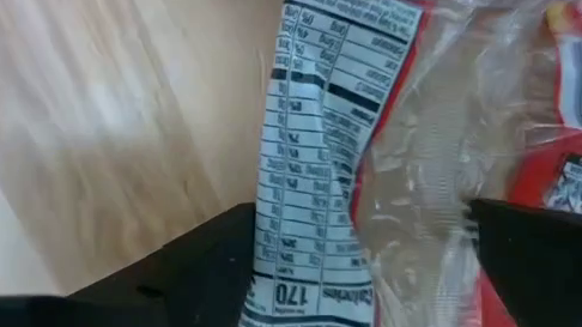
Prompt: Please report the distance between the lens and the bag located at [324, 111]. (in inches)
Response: 3.8

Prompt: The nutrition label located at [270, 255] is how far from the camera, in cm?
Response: 9.6

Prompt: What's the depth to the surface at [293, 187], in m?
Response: 0.095

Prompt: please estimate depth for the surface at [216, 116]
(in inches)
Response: 4.1

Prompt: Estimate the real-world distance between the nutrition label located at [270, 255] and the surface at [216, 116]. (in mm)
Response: 38

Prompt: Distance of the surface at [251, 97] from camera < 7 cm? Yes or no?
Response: no

